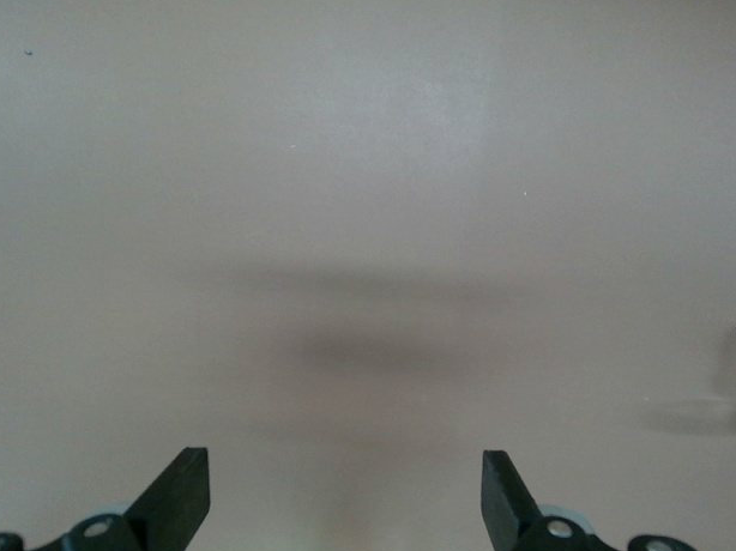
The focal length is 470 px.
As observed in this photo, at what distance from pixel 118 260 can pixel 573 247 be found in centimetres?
55.1

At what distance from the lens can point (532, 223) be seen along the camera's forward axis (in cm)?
54.1

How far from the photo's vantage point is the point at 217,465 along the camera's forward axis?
62.1 centimetres

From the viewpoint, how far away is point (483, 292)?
1.836 feet

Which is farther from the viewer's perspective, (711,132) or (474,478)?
(474,478)

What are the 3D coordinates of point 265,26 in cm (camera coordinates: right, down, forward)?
(-11.3, -27.3, 51.4)

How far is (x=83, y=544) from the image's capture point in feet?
0.323

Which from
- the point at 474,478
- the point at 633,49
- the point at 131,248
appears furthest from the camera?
the point at 474,478

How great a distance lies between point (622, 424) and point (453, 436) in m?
0.217

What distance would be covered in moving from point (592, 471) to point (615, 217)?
33.2cm

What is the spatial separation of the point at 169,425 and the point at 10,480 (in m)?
0.246

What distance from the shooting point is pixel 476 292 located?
560mm

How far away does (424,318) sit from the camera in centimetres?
56.9

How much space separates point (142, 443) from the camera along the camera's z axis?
62.0 cm

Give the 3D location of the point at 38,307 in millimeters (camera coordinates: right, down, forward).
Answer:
(-416, 40, 589)

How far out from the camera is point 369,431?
601 millimetres

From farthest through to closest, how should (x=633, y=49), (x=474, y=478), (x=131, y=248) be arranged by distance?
(x=474, y=478)
(x=131, y=248)
(x=633, y=49)

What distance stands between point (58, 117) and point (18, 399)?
36.9cm

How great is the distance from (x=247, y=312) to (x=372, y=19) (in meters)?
0.365

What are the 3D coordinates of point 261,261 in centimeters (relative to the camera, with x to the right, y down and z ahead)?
(-12.8, -1.6, 56.5)

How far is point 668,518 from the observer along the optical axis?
60.6 centimetres

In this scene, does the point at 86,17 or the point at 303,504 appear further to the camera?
the point at 303,504

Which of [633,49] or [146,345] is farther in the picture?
[146,345]
